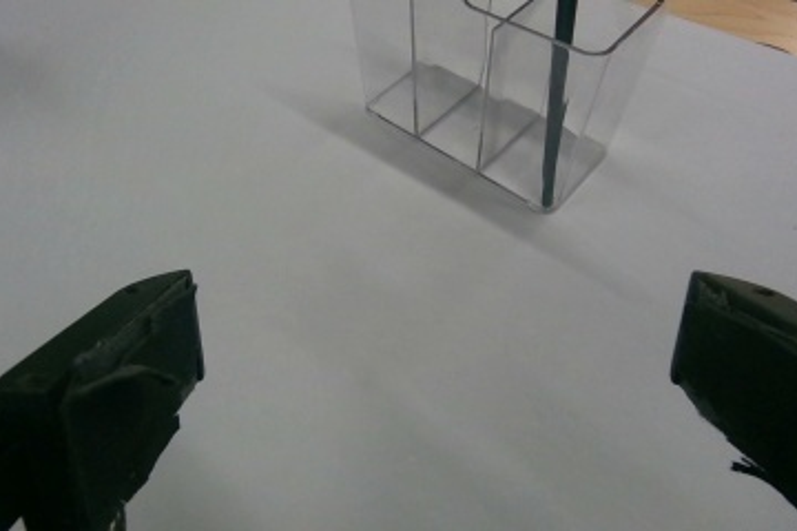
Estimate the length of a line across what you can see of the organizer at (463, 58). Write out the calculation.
True size ≈ 13.3 cm
Opposite edges: (366, 106), (623, 106)
Apparent size = 623 - 366 = 257 px
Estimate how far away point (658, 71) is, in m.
0.280
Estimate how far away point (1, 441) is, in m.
0.057
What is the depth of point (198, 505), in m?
0.174
